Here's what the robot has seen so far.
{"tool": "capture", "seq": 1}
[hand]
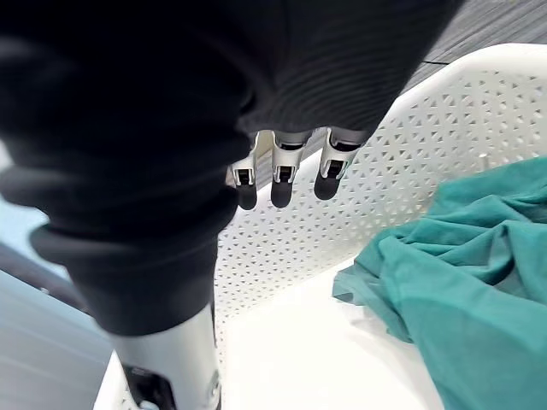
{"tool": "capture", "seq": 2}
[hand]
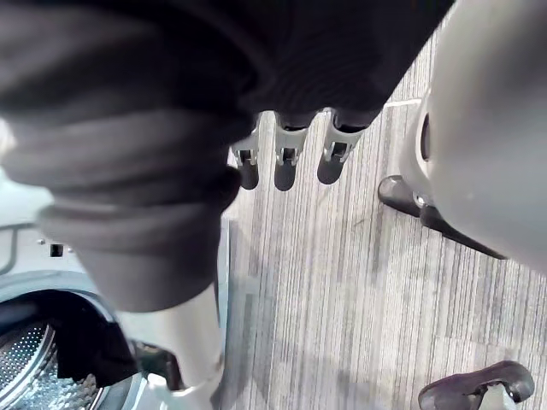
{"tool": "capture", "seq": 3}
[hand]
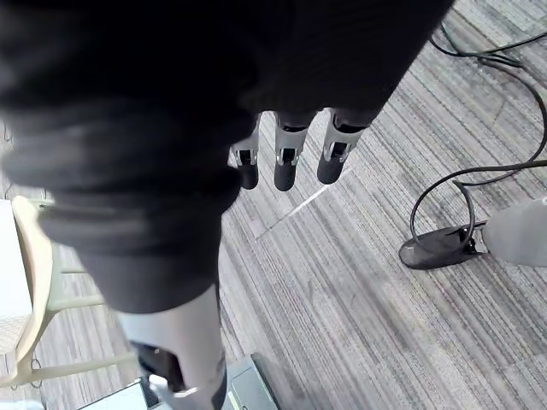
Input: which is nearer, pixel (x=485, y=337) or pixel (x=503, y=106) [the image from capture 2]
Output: pixel (x=503, y=106)
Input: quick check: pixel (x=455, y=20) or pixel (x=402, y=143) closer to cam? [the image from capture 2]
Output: pixel (x=455, y=20)
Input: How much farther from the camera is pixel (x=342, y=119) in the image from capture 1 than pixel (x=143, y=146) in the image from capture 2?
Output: 3.3 cm
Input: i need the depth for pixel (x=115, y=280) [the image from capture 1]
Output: 4.8 cm
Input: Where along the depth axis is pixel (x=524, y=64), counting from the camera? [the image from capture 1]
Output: 15.3 cm
